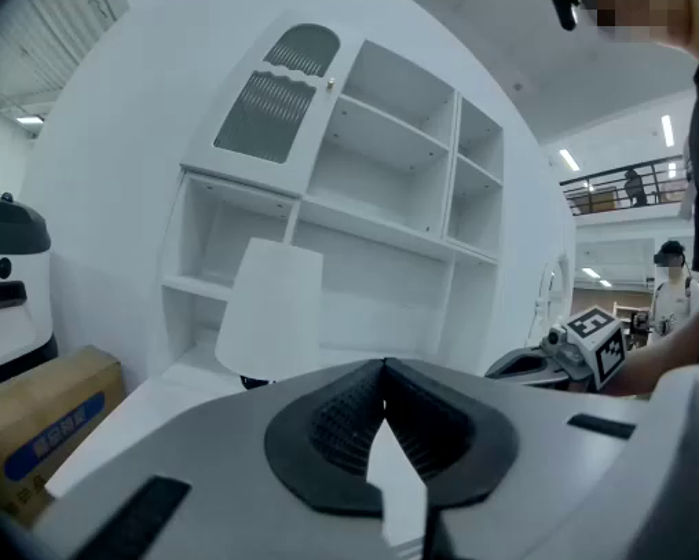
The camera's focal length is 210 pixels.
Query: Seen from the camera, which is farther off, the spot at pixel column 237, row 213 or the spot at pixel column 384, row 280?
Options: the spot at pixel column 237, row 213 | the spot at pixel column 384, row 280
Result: the spot at pixel column 384, row 280
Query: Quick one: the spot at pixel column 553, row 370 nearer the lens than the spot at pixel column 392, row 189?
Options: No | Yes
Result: Yes
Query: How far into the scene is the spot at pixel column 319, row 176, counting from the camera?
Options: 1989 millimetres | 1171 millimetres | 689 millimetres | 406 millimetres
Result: 689 millimetres
